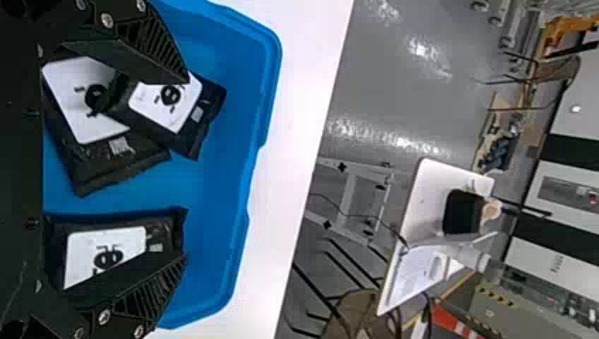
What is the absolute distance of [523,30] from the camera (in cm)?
394.8

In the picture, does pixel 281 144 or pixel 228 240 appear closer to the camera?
pixel 228 240

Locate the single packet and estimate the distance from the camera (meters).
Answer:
(106,257), 0.290 meters

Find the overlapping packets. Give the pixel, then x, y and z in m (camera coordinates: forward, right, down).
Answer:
(161, 106), at (0.277, -0.126, -0.056)

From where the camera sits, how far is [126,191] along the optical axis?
32.0 cm

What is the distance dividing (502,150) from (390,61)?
3655mm

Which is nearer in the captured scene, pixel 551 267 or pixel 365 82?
pixel 365 82

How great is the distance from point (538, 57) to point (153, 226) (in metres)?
6.064

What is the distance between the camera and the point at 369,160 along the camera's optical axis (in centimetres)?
223.2

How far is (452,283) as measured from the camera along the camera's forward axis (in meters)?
5.475

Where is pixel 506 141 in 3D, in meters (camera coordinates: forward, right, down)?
(4.707, 3.205, -0.411)

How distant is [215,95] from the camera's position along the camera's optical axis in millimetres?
338

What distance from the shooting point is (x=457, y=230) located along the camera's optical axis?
132.1 cm

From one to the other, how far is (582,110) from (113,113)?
9.223 meters

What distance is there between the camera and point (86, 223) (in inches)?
11.09

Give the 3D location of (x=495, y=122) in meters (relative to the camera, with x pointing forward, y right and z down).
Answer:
(4.269, 2.746, -0.651)

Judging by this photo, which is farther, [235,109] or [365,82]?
[365,82]

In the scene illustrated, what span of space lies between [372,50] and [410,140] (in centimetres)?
99.8

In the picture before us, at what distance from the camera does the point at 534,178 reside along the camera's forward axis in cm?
791.4
